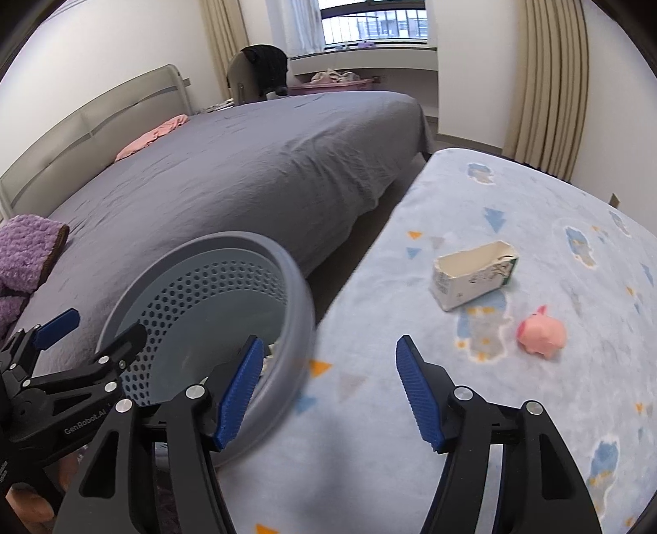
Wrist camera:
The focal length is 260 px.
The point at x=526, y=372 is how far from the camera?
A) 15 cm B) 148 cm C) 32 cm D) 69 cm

A)

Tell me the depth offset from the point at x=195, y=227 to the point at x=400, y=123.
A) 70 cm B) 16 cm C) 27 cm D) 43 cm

D)

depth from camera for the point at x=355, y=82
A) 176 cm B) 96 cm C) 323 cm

A)

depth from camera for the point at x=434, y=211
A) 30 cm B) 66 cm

A)

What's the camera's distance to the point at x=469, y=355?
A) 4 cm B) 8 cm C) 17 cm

C)

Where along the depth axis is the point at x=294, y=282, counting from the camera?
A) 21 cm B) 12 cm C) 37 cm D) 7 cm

A)

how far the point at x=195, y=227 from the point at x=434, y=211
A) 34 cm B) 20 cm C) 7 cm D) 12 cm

A)

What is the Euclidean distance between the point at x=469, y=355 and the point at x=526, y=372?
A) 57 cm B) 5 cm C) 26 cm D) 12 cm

B)

